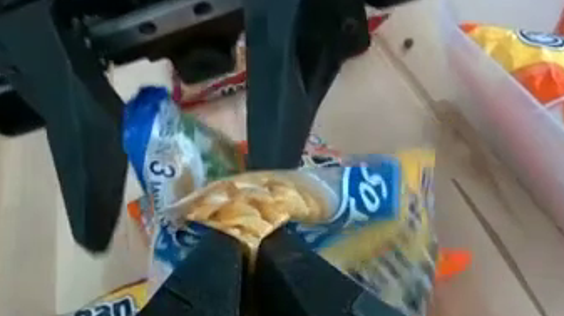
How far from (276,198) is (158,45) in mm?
97

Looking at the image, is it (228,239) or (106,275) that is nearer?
(228,239)

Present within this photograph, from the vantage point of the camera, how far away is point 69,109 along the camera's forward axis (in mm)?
146

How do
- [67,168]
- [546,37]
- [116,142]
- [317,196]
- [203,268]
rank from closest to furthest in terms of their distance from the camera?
[203,268], [317,196], [67,168], [116,142], [546,37]

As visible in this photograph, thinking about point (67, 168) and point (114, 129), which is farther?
point (114, 129)

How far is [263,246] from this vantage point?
0.311 feet

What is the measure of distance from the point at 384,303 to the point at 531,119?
7.10 inches

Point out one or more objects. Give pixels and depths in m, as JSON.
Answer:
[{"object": "yellow-and-blue packet", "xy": [276, 201], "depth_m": 0.107}]

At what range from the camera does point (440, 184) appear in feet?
0.94

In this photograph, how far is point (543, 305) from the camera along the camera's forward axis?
0.24 m

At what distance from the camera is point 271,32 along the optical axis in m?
0.14

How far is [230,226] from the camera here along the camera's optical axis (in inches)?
3.95

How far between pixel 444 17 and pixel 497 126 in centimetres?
5.7

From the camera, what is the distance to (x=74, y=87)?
0.490ft

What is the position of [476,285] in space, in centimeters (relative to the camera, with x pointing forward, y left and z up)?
(25.0, -8.2, -5.5)

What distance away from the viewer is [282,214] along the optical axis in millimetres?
106

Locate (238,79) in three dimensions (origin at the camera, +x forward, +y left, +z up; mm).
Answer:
(355, 29, 51)

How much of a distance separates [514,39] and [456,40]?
2.6 cm
